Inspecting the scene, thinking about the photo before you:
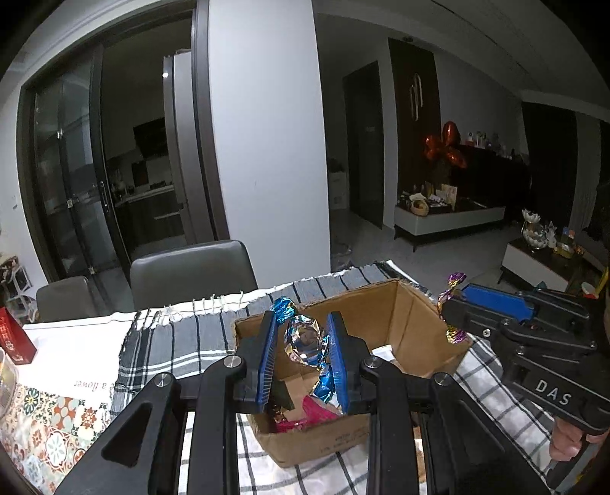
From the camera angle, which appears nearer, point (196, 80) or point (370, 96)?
point (196, 80)

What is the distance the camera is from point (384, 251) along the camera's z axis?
7.229 ft

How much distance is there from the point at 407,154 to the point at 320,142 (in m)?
1.415

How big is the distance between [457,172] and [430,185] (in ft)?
1.492

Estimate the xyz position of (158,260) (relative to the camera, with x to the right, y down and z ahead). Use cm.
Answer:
(-39.3, 0.4, 55.4)

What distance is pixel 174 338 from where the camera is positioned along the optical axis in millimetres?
423

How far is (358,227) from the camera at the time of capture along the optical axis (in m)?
2.821

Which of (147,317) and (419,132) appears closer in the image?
(147,317)

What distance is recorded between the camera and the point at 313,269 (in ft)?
4.953

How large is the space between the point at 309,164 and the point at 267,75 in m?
0.556

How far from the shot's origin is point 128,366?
13.41 inches

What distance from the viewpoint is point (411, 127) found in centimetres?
193.4

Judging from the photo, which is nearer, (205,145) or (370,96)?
(205,145)

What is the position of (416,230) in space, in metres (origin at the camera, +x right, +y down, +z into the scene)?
(1.095, -0.270, 2.048)

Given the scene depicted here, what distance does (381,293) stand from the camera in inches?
11.92

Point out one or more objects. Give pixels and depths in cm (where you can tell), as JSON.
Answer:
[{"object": "pink wrapper", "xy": [309, 411]}, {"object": "red packet", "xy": [13, 343]}, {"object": "blue foil candy", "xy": [305, 341], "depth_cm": 10.9}, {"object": "open cardboard box", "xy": [416, 324], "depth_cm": 28.3}]

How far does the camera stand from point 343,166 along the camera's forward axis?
3.317 meters

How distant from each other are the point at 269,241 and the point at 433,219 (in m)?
1.659
